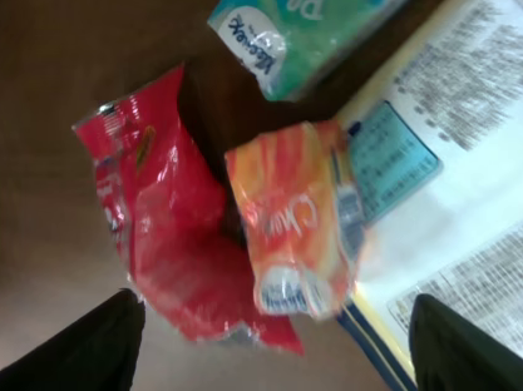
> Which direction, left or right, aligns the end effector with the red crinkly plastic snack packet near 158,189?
left
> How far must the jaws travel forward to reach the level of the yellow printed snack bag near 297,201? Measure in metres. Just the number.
0.060
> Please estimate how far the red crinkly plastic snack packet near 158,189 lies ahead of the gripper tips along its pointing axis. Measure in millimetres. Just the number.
98
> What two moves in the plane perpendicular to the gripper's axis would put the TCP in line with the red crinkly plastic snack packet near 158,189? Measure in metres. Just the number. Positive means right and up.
[-0.055, -0.020]
